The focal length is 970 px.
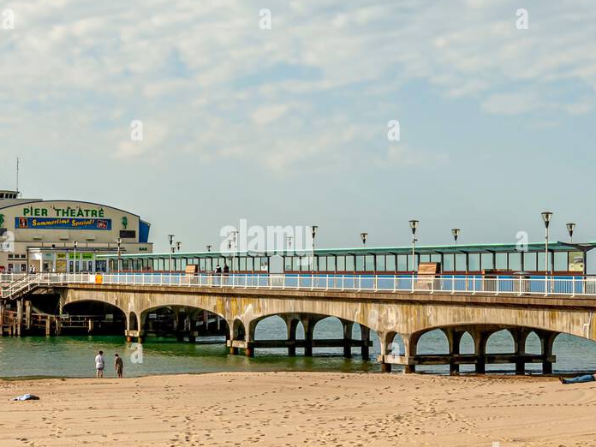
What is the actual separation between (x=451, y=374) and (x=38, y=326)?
39.7 meters

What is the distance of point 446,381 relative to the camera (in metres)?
31.2

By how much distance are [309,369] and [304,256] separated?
16695 millimetres

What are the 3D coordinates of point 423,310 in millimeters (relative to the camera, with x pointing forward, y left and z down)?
(37230, -4816, 3350)

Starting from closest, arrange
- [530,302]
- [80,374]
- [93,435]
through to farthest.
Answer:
[93,435], [530,302], [80,374]

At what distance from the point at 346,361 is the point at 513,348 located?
2805cm

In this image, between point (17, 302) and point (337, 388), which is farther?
point (17, 302)

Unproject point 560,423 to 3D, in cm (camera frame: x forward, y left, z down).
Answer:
(1890, -513, 391)

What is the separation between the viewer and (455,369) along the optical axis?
39.1 meters

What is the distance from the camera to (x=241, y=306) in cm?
4958

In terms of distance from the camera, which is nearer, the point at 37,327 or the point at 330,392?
the point at 330,392

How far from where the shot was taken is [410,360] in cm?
3753

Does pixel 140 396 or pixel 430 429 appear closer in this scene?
pixel 430 429

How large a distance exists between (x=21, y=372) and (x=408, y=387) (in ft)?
67.2

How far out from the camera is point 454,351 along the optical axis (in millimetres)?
40608

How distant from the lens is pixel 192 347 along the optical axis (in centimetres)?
5735

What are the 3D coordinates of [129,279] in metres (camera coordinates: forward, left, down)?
(61.30, 10.73, 3.58)

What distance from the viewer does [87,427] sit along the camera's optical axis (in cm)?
1894

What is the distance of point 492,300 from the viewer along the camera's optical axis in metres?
33.3

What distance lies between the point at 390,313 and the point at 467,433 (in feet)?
69.6

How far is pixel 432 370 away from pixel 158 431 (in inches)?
1033

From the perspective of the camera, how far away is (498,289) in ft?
111

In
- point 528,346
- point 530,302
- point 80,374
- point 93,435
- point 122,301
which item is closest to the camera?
point 93,435
